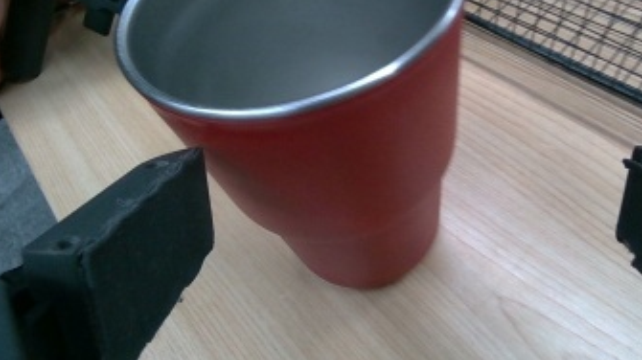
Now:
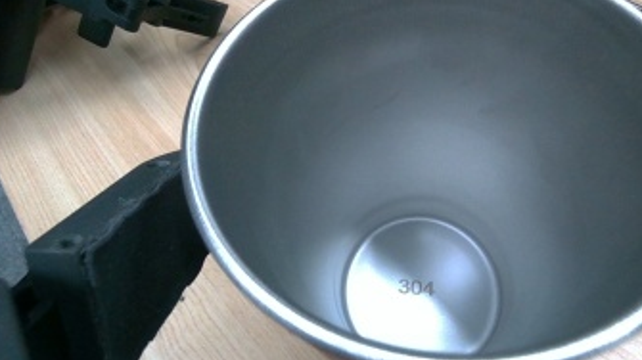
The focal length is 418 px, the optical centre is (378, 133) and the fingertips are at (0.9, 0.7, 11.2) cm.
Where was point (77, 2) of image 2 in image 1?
out of view
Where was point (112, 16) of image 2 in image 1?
[109, 4]
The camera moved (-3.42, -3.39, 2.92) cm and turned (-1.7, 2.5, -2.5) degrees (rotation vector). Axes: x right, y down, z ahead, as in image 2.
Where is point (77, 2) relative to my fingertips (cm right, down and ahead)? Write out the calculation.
Same point in image 1: out of view, so can't triangulate
Estimated depth: about 21.7 cm
Right of the camera: about -15.8 cm
Down from the camera: about -6.9 cm
From the fingertips = (right, down, depth) - fingertips = (-15.8, -6.9, 21.7) - (0.9, 0.7, 11.2) = (-16.7, -7.6, 10.5) cm
If I closed now, would that point be between the fingertips? no
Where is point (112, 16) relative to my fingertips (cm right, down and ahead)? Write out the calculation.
Same point in image 1: (109, 4)
Lens distortion: small
With the camera's turn undone = (109, 4) rotated by (1.7, -2.5, 2.5) degrees = (86, -26)
Parallax in y = -26 - 16 = -42 px
Pixels from centre = -26 - 133 = -159 px
Depth = (focal length * move down - pixels from centre * move ahead) / parallax = (418 * (-3.39) - (-159) * 2.92) / (-42) = (-1417.02 - (-464.28)) / (-42) = -952.74 / (-42) = 22.7 cm
Right of the camera: about -14.6 cm
Down from the camera: about -6.5 cm
From the fingertips = (right, down, depth) - fingertips = (-14.6, -6.5, 22.7) - (0.9, 0.7, 11.2) = (-15.5, -7.2, 11.5) cm
If I closed now, would that point be between the fingertips? no
